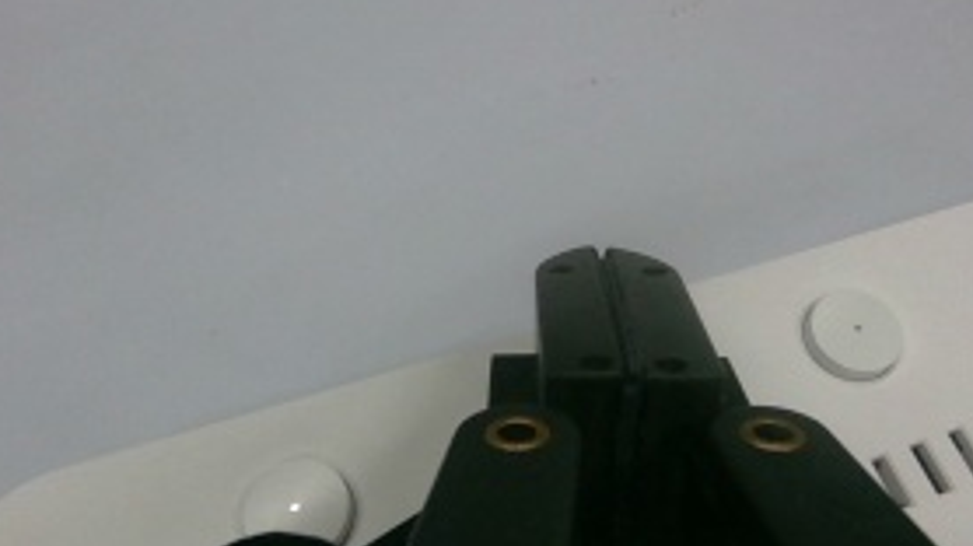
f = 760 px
- Which lateral direction should the round white button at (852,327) be displaced in so that it is horizontally centred in the frame, the camera remaining stationary?
= left
- Does the round white button measure more than 4cm in width?
= No.
